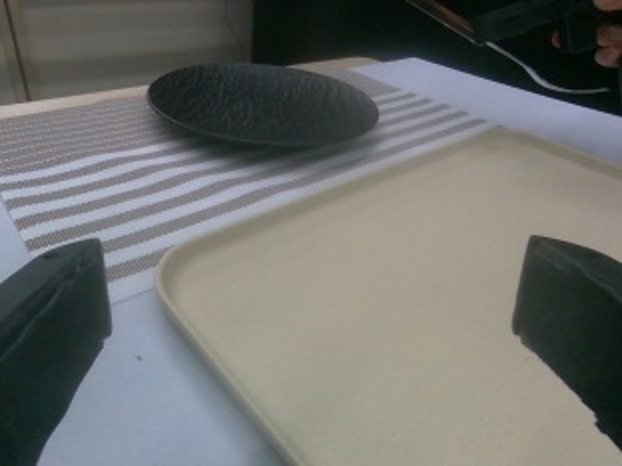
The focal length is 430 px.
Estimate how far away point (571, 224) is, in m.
0.296
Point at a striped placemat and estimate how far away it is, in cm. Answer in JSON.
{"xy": [104, 176], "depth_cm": 29.9}
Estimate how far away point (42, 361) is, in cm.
6.6
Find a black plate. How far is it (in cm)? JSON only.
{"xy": [262, 104], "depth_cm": 42.5}
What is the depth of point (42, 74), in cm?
136.3
